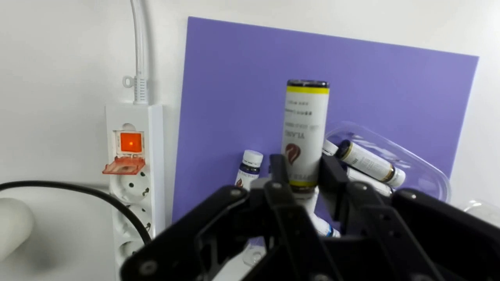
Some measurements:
Q: What length does the bottle have?
Options: 12.7 cm | 52.6 cm | 25.9 cm | 6.3 cm
A: 6.3 cm
Q: Can the hand, opened 4 cm, get around the bottle?
Options: Yes | No
A: Yes
Q: How far away from the viewer does the bottle sit?
Options: 15.5 cm | 24.0 cm
A: 15.5 cm
